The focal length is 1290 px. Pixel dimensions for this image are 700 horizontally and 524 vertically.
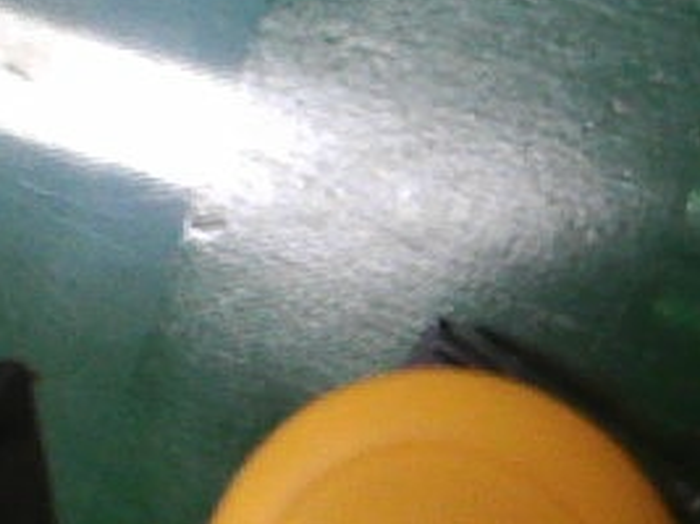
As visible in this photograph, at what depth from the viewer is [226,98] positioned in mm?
180

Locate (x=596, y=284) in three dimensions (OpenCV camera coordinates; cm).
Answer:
(3.2, 0.3, 17.0)

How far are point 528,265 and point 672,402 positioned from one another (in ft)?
0.082

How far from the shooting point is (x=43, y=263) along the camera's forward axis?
7.23 inches

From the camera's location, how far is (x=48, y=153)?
7.25 inches

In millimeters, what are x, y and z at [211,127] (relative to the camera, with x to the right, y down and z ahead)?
(-19, -19, 180)

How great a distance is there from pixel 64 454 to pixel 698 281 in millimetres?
88

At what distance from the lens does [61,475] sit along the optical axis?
18.2 centimetres

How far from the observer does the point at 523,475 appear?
3.84 inches

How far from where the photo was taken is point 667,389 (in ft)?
0.551

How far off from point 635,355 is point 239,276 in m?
0.054

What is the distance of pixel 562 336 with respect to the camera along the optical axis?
170mm

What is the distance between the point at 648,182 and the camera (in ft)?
0.554

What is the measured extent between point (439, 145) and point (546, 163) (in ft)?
0.048

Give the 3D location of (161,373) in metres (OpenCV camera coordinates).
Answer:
(-0.025, 0.015, 0.180)

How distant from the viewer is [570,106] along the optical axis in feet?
0.561

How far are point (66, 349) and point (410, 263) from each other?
4.9 cm
